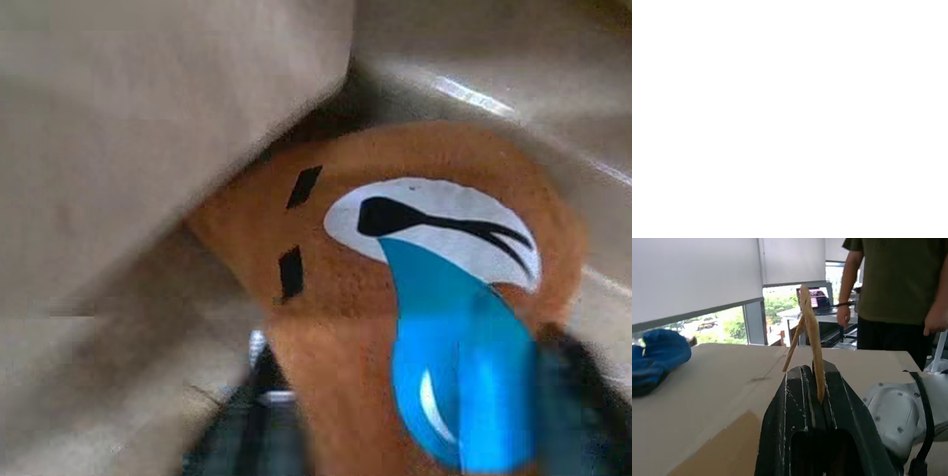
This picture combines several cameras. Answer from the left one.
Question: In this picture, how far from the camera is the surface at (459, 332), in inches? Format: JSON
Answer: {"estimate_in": 3.3}

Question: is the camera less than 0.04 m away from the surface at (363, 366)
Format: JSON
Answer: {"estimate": false}

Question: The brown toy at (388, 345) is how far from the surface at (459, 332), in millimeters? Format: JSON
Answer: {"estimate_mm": 12}

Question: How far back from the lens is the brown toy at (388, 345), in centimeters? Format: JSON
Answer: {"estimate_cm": 8.3}

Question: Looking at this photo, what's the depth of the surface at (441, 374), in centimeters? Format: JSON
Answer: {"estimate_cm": 8.2}

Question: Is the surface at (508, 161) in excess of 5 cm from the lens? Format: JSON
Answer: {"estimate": true}

